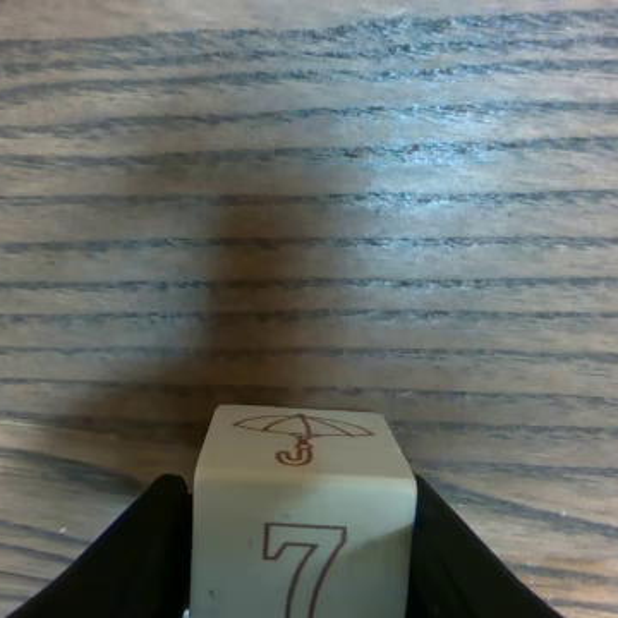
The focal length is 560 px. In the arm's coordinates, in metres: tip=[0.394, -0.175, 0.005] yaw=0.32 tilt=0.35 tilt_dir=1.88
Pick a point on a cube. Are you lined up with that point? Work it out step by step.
Cube: pixel (302, 474)
Going straight down, the gripper lands at: (270, 507)
Gap right in the picture: about 0.004 m
Gap up in the picture: about 0.012 m
Picture right, in the arm's axes = (cos(yaw), sin(yaw)) = (cos(0.32), sin(0.32)) = (0.949, 0.315)
Picture up, in the arm's axes = (-sin(yaw), cos(yaw)) = (-0.315, 0.949)
Move = gap right * picture right + gap up * picture up = 0.004 * (0.949, 0.315) + 0.012 * (-0.315, 0.949) = (0.000, 0.013) m
New position = tip + move = (0.394, -0.175) + (0.000, 0.013) = (0.394, -0.162) m
Length of the move = sqrt(0.000^2 + 0.013^2) = 0.013 m
Lined up (within 0.02 m)? 0.013 < 0.02, so yes
